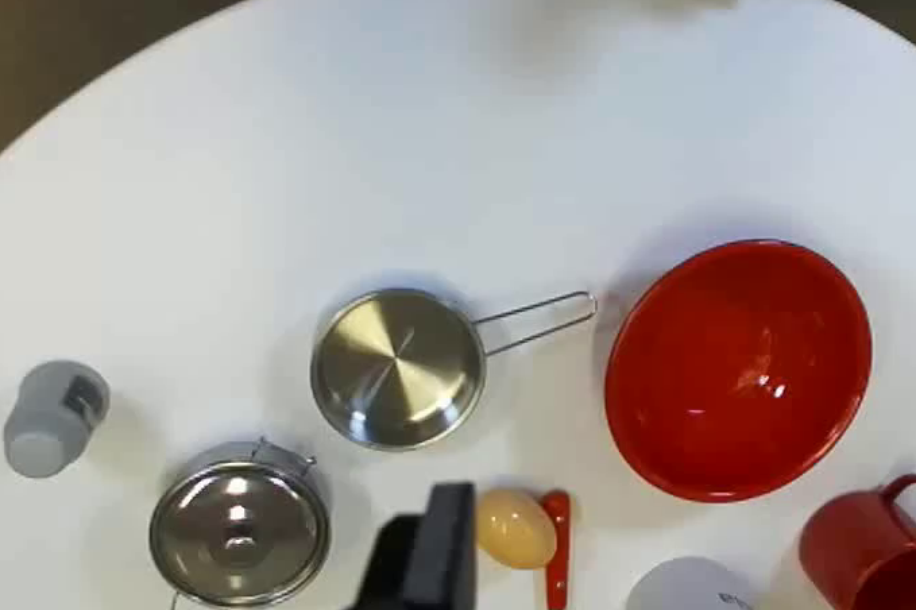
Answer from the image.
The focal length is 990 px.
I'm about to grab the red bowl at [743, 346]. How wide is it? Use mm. 165 mm
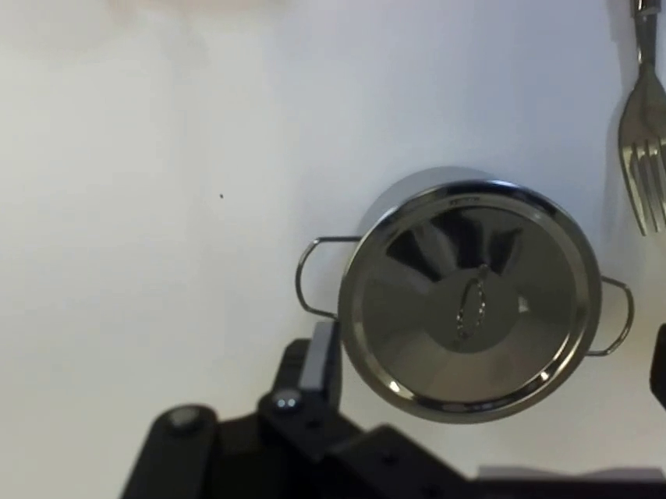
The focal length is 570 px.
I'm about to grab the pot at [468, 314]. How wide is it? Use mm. 100 mm
